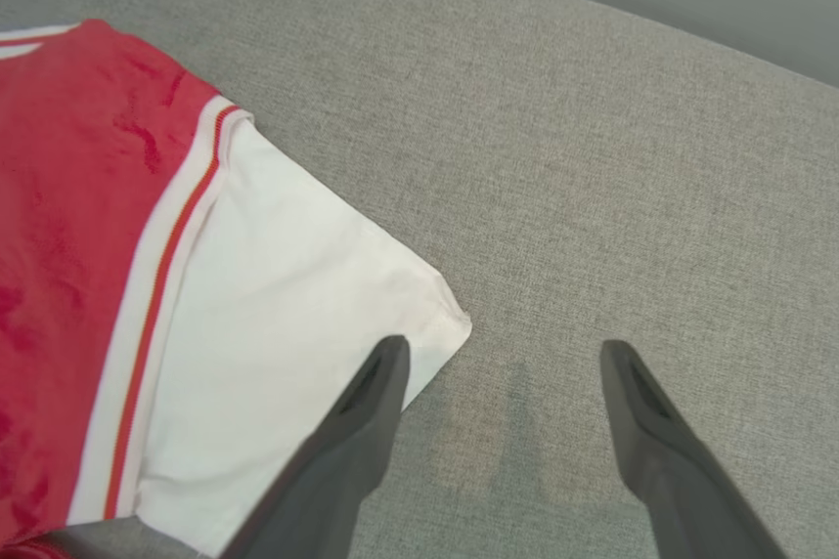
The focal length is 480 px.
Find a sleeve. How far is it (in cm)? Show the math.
Position in the image: (305, 284)
Edge pixels: (136, 503), (364, 216)
Apparent size = sqrt((364 - 136)**2 + (503 - 216)**2) = 367 px
True size ~ 13.5 cm
Depth = focal length * true size / apparent size = 480 * 13.5 / 367 = 17.7 cm
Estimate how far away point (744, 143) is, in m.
0.230
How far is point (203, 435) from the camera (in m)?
0.173
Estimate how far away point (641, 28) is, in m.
0.239
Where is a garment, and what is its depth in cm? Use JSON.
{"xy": [58, 152], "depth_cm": 18.0}
